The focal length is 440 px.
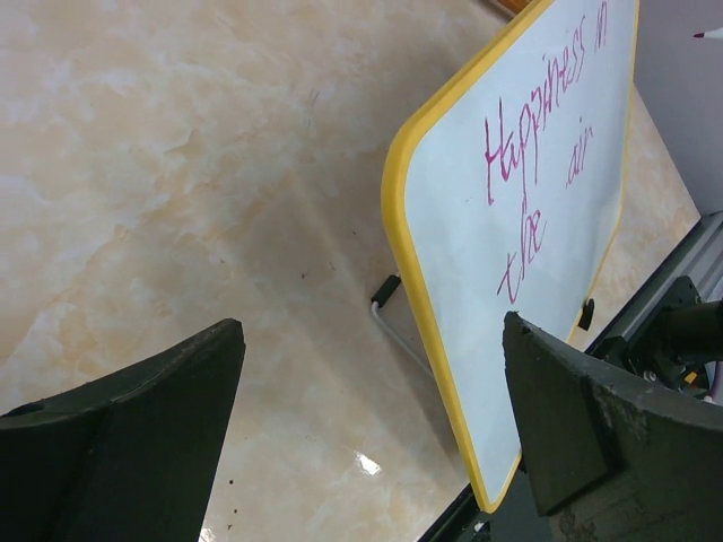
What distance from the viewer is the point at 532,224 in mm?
243

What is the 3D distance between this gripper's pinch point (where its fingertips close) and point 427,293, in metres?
0.027

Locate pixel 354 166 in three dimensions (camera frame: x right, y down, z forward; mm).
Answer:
(-10, -82, 344)

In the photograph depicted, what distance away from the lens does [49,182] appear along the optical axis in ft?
0.773

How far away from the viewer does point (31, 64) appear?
0.244 m

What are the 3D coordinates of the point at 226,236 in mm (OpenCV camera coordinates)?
(-89, -22, 279)

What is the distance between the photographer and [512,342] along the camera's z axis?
0.443 ft

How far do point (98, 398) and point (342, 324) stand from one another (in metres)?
0.228

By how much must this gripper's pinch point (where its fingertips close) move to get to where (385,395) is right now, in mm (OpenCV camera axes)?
(12, 68, 162)

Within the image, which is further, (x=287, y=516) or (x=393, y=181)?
(x=287, y=516)

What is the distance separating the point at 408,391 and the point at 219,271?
0.157 metres

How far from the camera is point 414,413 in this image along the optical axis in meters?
0.319

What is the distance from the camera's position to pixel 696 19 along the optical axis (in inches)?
24.05

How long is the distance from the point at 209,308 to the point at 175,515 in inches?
6.90

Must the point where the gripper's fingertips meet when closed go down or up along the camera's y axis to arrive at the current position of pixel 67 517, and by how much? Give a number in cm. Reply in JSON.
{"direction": "down", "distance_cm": 2.0}

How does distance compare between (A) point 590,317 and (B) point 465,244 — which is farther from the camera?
(A) point 590,317

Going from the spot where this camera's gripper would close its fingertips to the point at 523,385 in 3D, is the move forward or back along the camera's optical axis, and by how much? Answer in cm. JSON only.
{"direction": "back", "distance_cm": 2.5}

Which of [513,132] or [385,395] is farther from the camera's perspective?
[385,395]

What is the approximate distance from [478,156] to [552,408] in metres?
0.104

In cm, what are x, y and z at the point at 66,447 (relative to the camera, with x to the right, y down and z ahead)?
(-4.5, 2.6, 6.5)

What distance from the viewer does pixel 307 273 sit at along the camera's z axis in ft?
0.993

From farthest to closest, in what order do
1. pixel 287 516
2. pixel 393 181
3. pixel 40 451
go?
pixel 287 516 > pixel 393 181 > pixel 40 451

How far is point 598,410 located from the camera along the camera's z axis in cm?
8.3

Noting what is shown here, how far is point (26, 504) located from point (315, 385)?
0.755 ft

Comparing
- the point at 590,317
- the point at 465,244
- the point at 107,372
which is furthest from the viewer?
the point at 590,317

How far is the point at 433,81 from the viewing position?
41.1cm

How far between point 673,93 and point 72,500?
0.843 m
